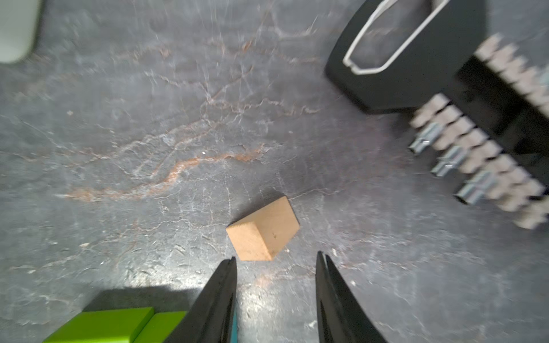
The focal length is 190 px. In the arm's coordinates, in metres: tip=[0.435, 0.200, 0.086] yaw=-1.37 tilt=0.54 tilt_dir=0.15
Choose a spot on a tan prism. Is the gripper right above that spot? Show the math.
Tan prism: pixel (264, 230)
Spot straight below the gripper: (276, 249)
Error right in the image ≈ -0.009 m
Error up in the image ≈ 0.012 m
Image right, in the arm's axes = (cos(yaw), sin(yaw)) = (cos(-1.37), sin(-1.37)) = (0.199, -0.980)
Image up, in the arm's axes = (-sin(yaw), cos(yaw)) = (0.980, 0.199)
Move = error right × image right + error up × image up = -0.009 × (0.199, -0.980) + 0.012 × (0.980, 0.199) = (0.010, 0.011) m
Goal = tip + move = (0.435, 0.200) + (0.010, 0.011) = (0.445, 0.211) m
Distance to move = √(0.010² + 0.011²) = 0.015 m
Lined up (within 0.02 m)? 0.015 < 0.02, so yes
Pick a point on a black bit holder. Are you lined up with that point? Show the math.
Black bit holder: pixel (415, 59)
Spot straight below the gripper: (276, 249)
Error right in the image ≈ 0.108 m
Error up in the image ≈ 0.132 m
Image right, in the arm's axes = (cos(yaw), sin(yaw)) = (cos(-1.37), sin(-1.37)) = (0.199, -0.980)
Image up, in the arm's axes = (-sin(yaw), cos(yaw)) = (0.980, 0.199)
Move = error right × image right + error up × image up = 0.108 × (0.199, -0.980) + 0.132 × (0.980, 0.199) = (0.151, -0.080) m
Goal = tip + move = (0.435, 0.200) + (0.151, -0.080) = (0.586, 0.120) m
Distance to move = √(0.151² + (-0.080)²) = 0.171 m
Lined up (within 0.02 m)? 0.171 ≥ 0.02, so no
